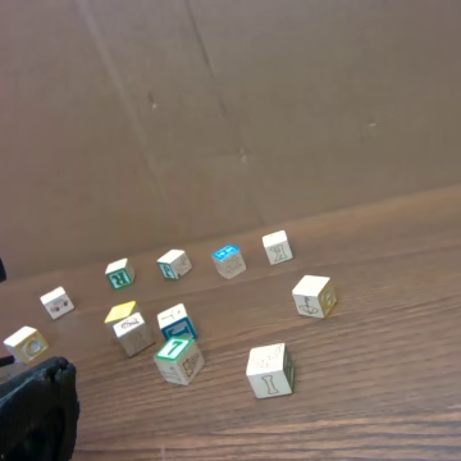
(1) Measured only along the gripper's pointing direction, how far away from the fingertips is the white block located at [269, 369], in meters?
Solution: about 0.179 m
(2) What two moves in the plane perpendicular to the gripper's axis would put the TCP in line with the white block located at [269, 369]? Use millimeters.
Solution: left 20 mm, down 165 mm
